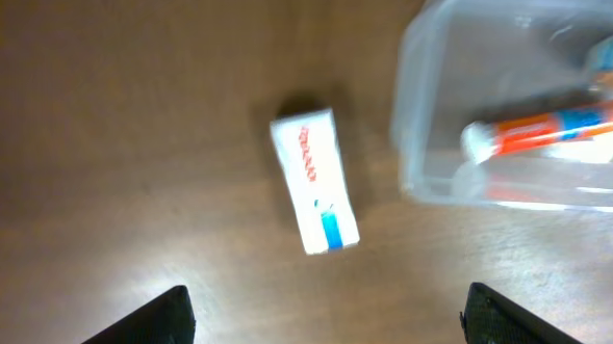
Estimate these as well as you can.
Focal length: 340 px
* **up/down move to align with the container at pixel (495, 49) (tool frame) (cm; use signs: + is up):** +5
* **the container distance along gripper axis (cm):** 22
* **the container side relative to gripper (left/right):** right
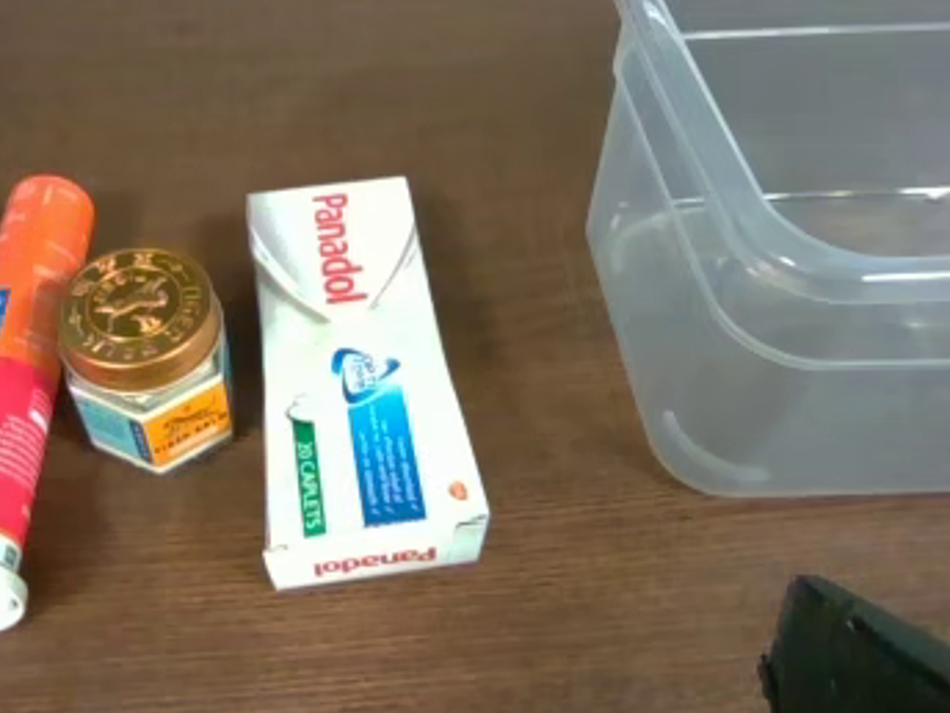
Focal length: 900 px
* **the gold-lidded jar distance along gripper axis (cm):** 13
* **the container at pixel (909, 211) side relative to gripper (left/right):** right
